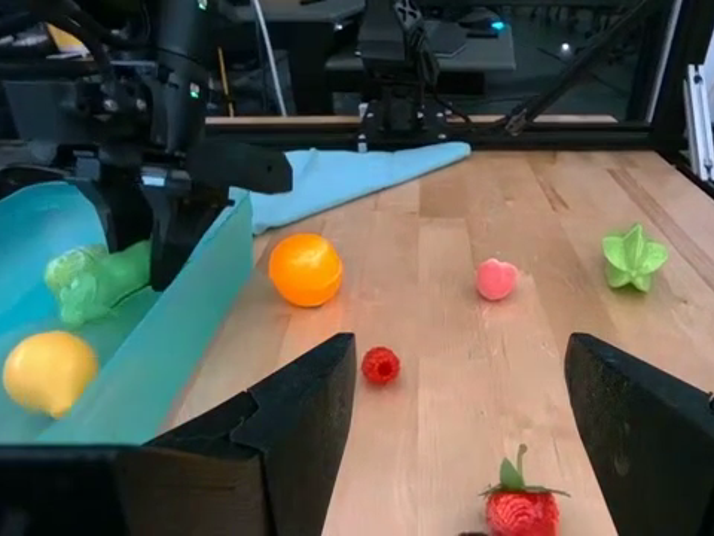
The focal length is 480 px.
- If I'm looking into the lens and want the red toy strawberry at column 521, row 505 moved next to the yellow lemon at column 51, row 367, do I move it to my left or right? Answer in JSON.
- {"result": "right"}
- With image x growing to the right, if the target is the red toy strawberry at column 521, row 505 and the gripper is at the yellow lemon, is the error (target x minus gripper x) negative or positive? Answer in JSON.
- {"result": "positive"}
